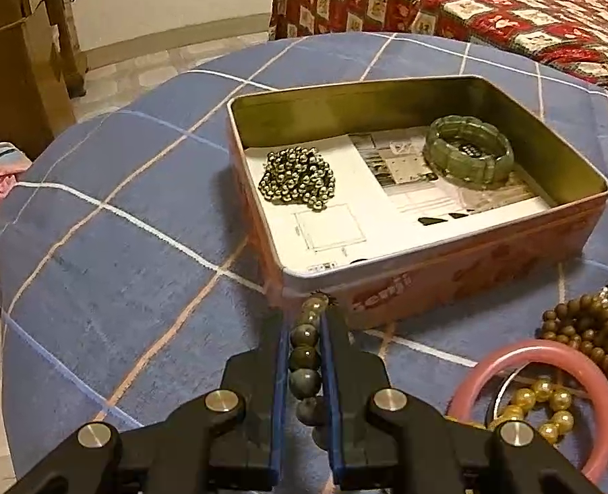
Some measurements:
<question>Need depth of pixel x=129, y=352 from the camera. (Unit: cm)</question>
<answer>~16.9 centimeters.</answer>
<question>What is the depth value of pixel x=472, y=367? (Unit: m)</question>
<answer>~0.176 meters.</answer>
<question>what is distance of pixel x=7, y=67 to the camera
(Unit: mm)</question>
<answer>~793 millimeters.</answer>
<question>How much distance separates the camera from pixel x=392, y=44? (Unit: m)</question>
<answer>~0.423 meters.</answer>
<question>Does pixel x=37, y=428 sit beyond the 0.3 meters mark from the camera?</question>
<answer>No.</answer>
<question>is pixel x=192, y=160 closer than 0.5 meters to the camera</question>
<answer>Yes.</answer>
